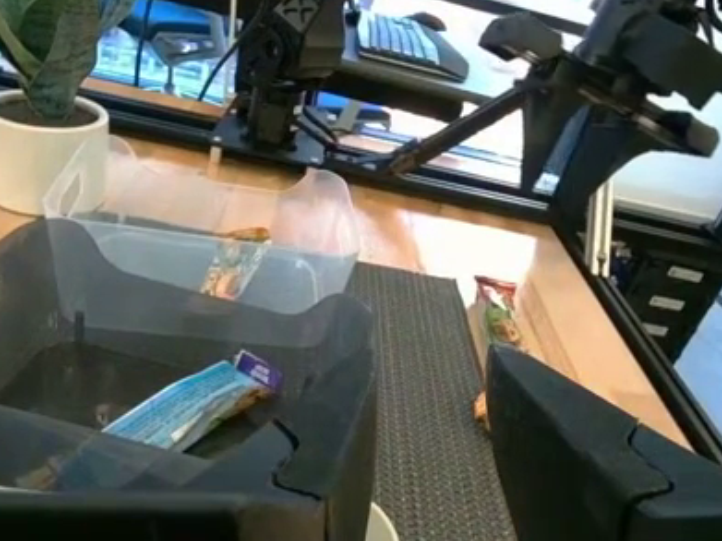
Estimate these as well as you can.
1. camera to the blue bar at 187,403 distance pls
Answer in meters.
Approximately 0.313 meters.
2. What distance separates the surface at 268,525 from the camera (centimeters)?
I'd say 4.4 centimeters.
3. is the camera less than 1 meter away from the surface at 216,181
Yep
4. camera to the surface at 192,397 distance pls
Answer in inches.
Around 12.5 inches.
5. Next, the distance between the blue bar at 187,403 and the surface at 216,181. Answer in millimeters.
Close to 348 millimeters.
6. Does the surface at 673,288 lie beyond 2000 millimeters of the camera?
Nope
